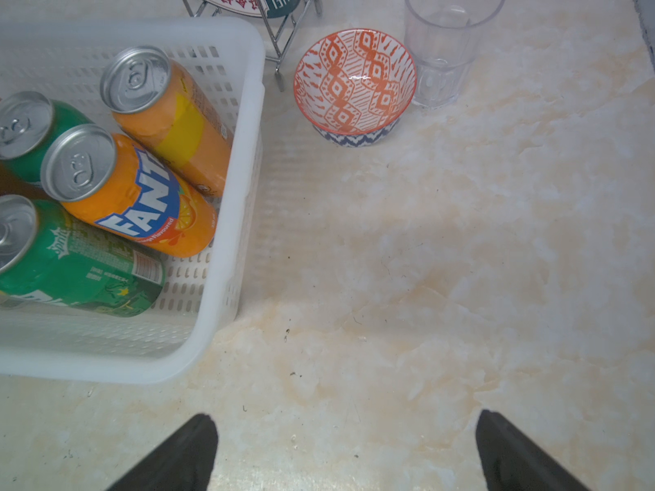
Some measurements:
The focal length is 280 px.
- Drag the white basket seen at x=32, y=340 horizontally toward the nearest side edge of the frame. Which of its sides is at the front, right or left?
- Left
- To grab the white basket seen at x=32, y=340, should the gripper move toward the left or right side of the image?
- Left
